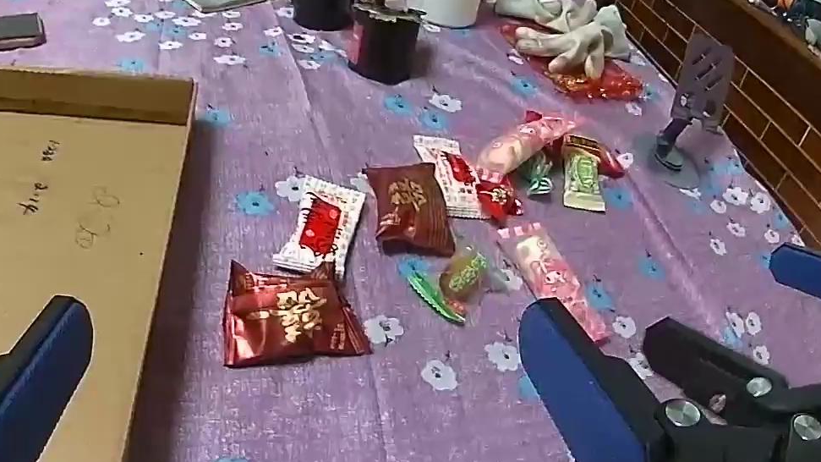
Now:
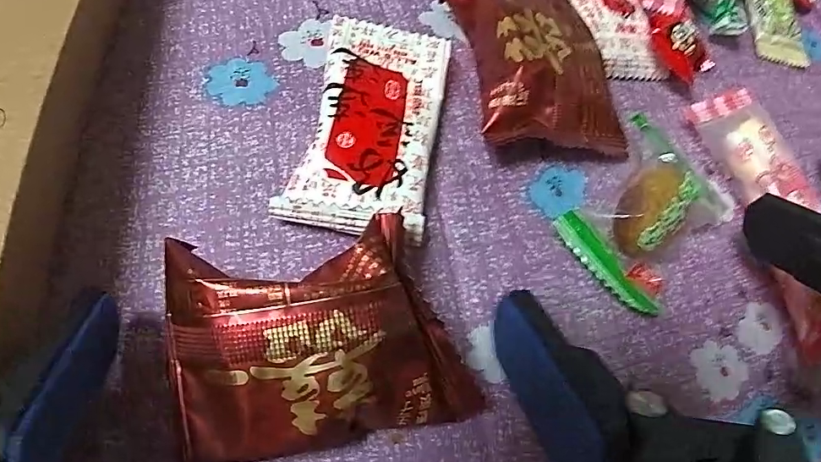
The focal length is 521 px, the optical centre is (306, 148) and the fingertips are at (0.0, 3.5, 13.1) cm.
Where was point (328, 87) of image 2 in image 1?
[302, 209]
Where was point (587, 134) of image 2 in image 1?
[432, 242]
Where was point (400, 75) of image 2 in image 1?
[337, 208]
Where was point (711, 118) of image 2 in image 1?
[509, 237]
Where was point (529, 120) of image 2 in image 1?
[401, 232]
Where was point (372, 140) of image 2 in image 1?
[322, 235]
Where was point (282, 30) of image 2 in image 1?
[277, 180]
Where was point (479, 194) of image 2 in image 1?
[372, 265]
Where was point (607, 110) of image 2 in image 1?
[445, 231]
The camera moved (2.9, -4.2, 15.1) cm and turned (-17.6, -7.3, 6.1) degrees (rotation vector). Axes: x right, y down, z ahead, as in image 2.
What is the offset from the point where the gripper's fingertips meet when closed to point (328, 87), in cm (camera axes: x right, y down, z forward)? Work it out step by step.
Match in image 1: (302, 209)
Lens distortion: small
With the camera's turn undone = (302, 209) rotated by (17.6, 7.3, -6.1) degrees = (367, 44)
Shift in y = 44 − 87 = -43 px
Pixels from centre = 44 − 148 = -104 px
Depth = (focal length × move down − pixels from centre × move ahead) / shift = (521 × (-4.2) − (-104) × 15.1) / (-43) = (-2188.2 − (-1570.4)) / (-43) = -617.8 / (-43) = 14.4 cm
Right of the camera = (x − centre x) × depth / focal length = (328 − 306) × 14.4 / 521 = 0.6 cm
Down from the camera = (y − centre y) × depth / focal length = (87 − 148) × 14.4 / 521 = -1.7 cm
From the fingertips = (right, down, depth) − fingertips = (0.6, -1.7, 14.4) − (0.0, 3.5, 13.1) = (0.6, -5.2, 1.3) cm
If I closed now, would that point be between the fingertips? no
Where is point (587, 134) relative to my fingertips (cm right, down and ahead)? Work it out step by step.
Match in image 1: (432, 242)
Lens distortion: too large to triangulate
Depth by eye ≈ 13.7 cm
Right of the camera ≈ 8.3 cm
Down from the camera ≈ -0.4 cm
From the fingertips = (right, down, depth) − fingertips = (8.3, -0.4, 13.7) − (0.0, 3.5, 13.1) = (8.3, -3.9, 0.6) cm
If I closed now, would that point be between the fingertips? no
